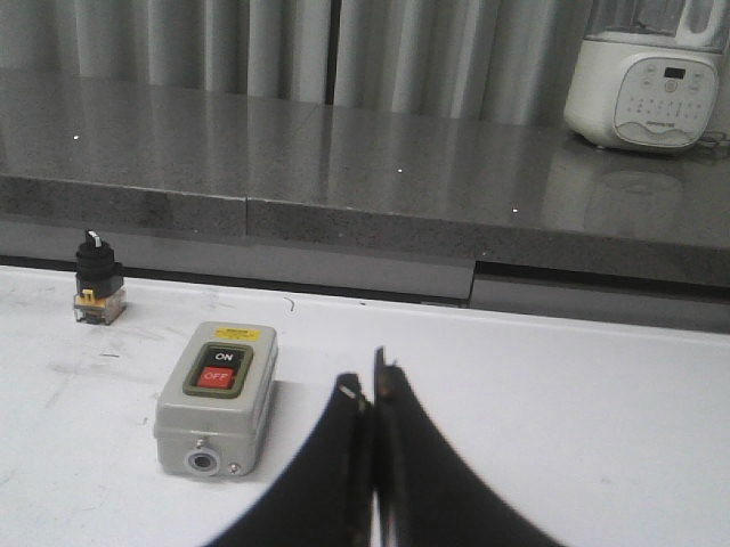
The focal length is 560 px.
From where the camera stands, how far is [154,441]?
1.174 feet

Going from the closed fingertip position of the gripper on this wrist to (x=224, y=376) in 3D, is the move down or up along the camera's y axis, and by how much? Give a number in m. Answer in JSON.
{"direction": "down", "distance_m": 0.038}

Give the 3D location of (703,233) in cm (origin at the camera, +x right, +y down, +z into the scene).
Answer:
(33.4, -2.7, 55.4)

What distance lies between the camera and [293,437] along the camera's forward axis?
1.226 ft

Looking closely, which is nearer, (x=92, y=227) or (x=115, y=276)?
(x=115, y=276)

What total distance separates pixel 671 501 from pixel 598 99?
2.138 feet

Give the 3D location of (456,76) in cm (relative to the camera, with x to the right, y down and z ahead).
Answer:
(18.3, -35.2, 108.3)

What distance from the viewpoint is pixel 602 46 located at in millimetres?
842

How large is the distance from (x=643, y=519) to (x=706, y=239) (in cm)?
30.8

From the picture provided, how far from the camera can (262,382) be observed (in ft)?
1.15

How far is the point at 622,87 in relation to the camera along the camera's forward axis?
80.4 cm

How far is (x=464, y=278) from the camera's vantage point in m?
0.56

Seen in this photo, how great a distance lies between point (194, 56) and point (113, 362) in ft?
2.74

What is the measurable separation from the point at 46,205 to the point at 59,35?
0.75 m

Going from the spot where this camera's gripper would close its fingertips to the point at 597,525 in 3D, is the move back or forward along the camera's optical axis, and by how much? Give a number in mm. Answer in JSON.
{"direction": "forward", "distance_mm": 214}

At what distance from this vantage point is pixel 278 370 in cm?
43.9

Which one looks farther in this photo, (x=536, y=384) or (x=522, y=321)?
(x=522, y=321)

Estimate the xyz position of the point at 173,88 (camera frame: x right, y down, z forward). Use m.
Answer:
(-0.357, -0.328, 1.077)

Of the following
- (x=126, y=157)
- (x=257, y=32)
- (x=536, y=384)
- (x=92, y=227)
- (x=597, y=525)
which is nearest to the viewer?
(x=597, y=525)

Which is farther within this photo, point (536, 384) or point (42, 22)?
point (42, 22)

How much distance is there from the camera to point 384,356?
46.7cm

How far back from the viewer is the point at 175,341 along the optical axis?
0.46 meters

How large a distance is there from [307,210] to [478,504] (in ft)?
1.52

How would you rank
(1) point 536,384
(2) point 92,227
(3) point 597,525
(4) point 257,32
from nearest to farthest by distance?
(3) point 597,525 < (1) point 536,384 < (2) point 92,227 < (4) point 257,32

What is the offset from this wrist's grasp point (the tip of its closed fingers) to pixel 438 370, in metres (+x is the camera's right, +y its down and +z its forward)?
(0.060, 0.059, 0.343)

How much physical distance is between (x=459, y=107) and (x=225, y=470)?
0.91 m

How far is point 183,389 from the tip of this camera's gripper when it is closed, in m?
0.24
